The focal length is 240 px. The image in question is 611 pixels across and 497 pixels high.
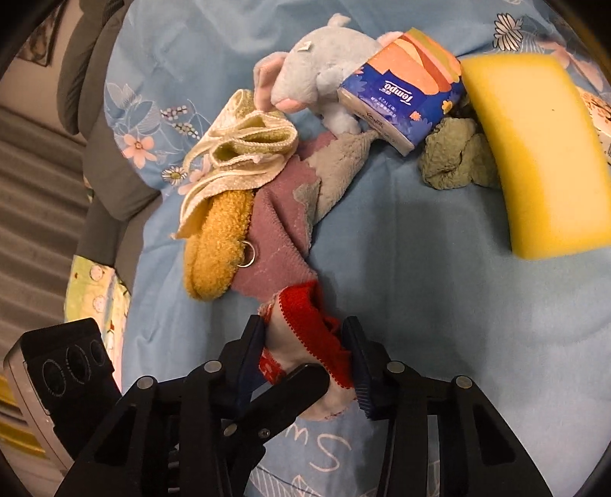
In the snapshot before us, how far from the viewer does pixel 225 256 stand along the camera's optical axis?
0.533 feet

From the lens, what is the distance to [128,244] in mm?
619

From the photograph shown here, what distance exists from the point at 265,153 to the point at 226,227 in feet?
0.20

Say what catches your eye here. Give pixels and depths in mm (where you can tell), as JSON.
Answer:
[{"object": "sock", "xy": [308, 325], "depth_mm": 105}, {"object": "grey pillow", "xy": [101, 121]}]

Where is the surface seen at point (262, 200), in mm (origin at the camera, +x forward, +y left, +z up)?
(179, 33, 37)

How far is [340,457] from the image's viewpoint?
0.312ft

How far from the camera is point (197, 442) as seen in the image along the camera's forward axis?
0.04 meters

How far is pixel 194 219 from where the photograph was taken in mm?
175

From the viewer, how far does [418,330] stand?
102mm

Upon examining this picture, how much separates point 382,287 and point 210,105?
0.35 m

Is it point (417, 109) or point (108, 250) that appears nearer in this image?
point (417, 109)

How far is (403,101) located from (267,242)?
0.398ft

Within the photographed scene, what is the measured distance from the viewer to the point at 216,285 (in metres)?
0.18

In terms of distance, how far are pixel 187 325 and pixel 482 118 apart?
0.30 m

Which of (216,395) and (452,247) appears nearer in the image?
(216,395)

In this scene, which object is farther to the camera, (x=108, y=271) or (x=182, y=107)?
(x=108, y=271)

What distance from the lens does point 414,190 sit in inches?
5.05

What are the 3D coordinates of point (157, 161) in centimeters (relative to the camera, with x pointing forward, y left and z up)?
(39.5, 30.3, 18.3)
